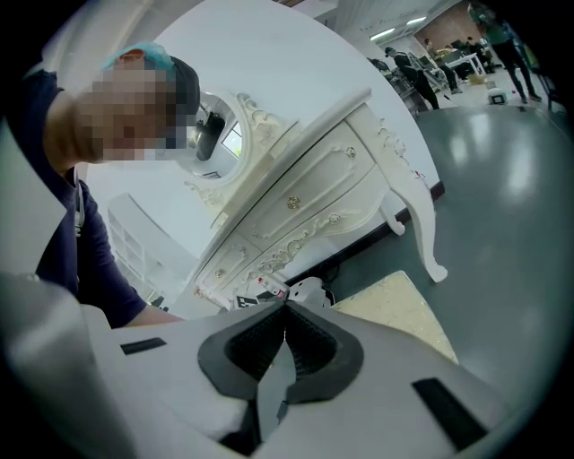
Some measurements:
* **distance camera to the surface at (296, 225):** 35.3 centimetres
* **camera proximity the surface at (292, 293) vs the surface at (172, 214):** the surface at (292, 293)
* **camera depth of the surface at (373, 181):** 26.5 centimetres
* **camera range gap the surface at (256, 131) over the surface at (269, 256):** 11.8 centimetres
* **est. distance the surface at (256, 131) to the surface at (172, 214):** 90.5 centimetres
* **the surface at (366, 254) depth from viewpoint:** 80.4 centimetres
